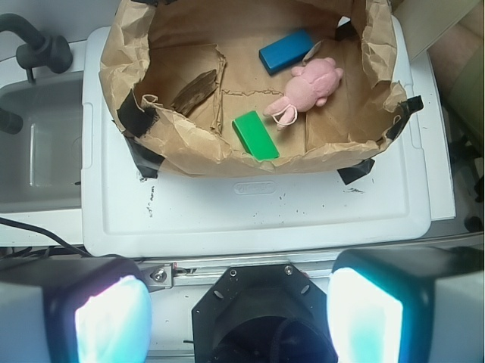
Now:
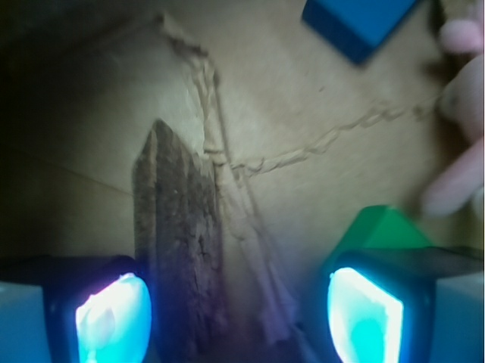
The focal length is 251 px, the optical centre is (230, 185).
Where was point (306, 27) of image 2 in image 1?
[259, 59]
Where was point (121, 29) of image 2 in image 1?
[205, 42]
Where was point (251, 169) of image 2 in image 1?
[225, 92]
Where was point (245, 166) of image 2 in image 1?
[223, 90]
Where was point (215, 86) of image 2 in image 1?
[224, 67]
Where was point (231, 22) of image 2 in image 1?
[237, 51]
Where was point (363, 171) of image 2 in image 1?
[257, 105]
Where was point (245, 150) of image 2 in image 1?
[226, 87]
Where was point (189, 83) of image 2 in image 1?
[217, 64]
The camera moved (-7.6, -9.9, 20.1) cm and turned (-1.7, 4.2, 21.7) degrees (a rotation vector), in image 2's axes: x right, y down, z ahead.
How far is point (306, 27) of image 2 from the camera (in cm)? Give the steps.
Match in image 1: (259, 59)
Lens distortion: too large to triangulate
Depth by eye ~ 9.1 cm
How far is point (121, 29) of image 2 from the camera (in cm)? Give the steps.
Match in image 1: (205, 42)
Lens distortion: too large to triangulate
Depth by eye ~ 8.5 cm
